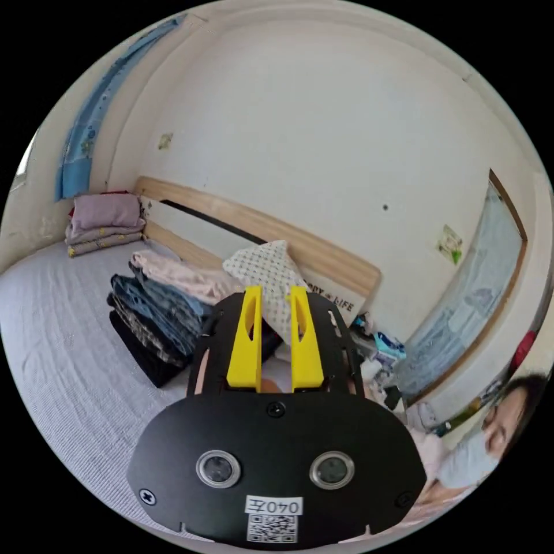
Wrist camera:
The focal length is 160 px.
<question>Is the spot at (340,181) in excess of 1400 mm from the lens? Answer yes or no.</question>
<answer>No.</answer>
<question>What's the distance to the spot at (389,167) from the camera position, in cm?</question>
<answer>61.0 cm, roughly.</answer>
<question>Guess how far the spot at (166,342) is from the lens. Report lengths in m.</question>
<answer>I'd say 0.378 m.</answer>
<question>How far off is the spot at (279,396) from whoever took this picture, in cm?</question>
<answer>The depth is 4.9 cm.</answer>
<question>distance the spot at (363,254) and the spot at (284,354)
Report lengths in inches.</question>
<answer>Around 25.6 in.</answer>
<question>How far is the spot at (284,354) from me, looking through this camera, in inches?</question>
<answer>Looks like 29.1 in.</answer>
